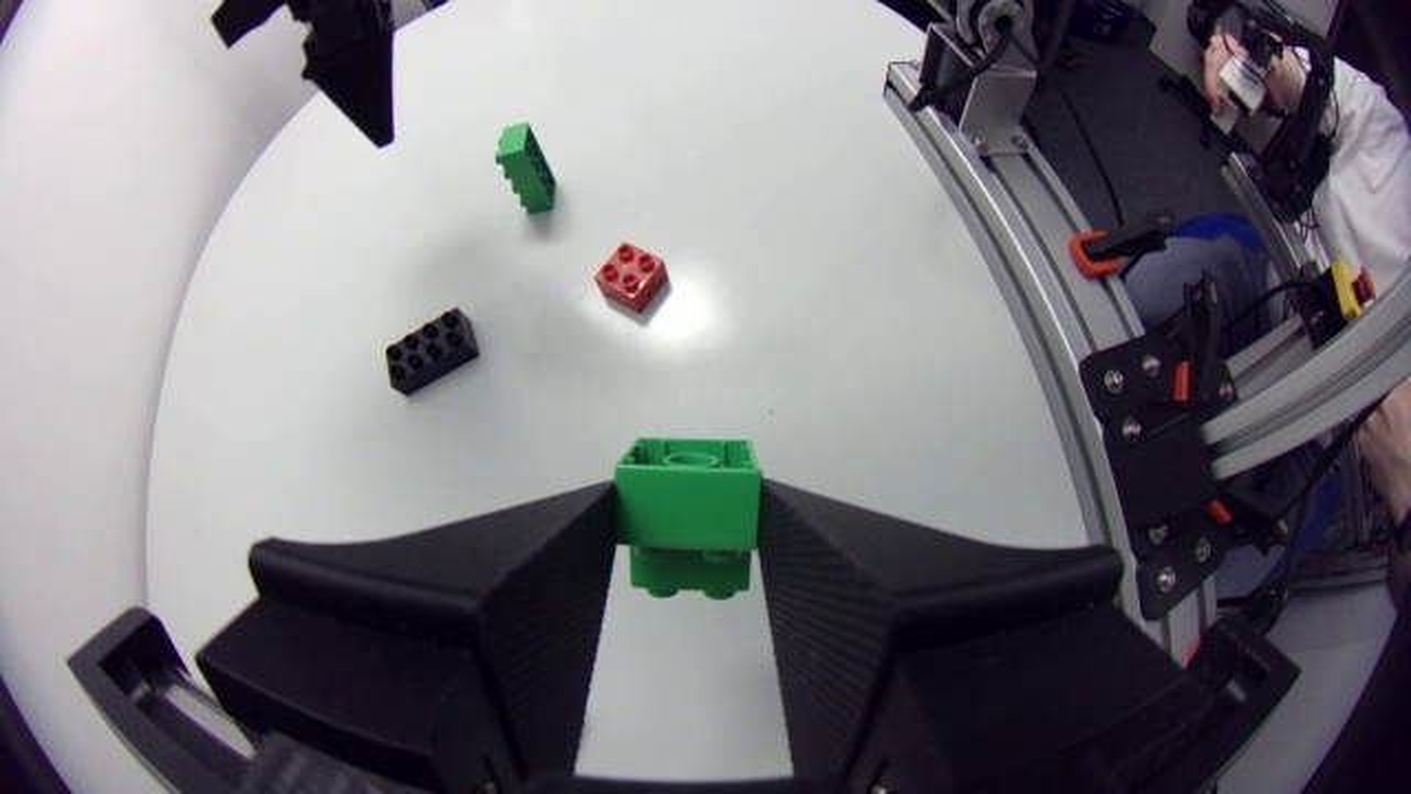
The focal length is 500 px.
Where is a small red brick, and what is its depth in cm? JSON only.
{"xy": [633, 279], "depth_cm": 29.4}
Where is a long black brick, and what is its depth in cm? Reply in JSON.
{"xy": [431, 349], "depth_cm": 29.6}
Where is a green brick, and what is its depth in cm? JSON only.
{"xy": [688, 506], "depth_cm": 10.4}
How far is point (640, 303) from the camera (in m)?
0.299
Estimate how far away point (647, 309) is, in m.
0.307
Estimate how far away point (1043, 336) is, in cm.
24.6
